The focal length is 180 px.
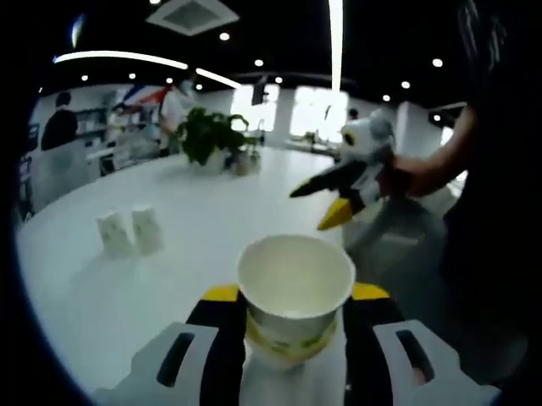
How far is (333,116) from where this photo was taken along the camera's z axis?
14.605 ft

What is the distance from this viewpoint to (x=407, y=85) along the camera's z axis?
2.884m

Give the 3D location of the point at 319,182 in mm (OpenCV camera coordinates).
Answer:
(53, -48, 324)

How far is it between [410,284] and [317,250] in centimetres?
18.1

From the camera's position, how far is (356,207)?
0.236m

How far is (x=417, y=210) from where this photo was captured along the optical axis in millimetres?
249

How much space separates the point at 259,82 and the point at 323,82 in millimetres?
3345

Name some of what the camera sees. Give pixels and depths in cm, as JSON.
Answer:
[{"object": "paper cup", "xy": [296, 292], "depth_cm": 12.6}]

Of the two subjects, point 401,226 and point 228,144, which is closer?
point 401,226

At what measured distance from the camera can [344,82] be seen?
3912 millimetres

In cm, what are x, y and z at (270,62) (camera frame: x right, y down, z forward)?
(-49.3, -361.3, 335.7)

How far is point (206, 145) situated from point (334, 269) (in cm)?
71.6

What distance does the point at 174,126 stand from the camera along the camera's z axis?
1106mm

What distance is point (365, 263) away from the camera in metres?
0.298

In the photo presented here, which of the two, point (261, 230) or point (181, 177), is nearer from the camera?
point (261, 230)

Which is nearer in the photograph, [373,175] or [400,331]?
[400,331]

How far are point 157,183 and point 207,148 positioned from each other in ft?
0.838

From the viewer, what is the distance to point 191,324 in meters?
0.063
